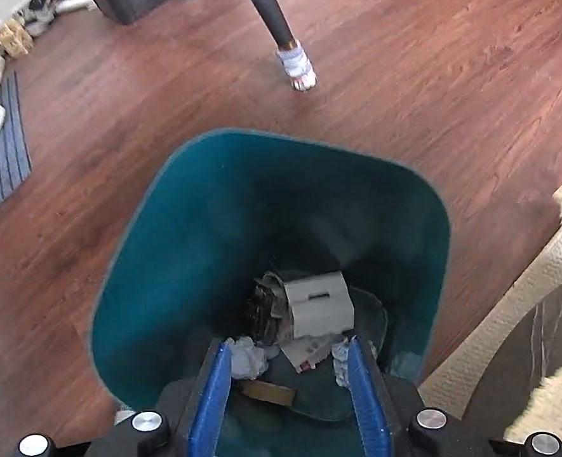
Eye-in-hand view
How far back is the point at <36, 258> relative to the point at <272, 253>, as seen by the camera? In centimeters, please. 15.2
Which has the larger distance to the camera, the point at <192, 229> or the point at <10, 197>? point at <10, 197>
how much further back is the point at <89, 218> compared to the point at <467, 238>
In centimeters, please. 14.5
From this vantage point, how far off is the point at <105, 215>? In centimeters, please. 65.5
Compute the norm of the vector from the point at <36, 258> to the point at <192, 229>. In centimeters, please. 49.7
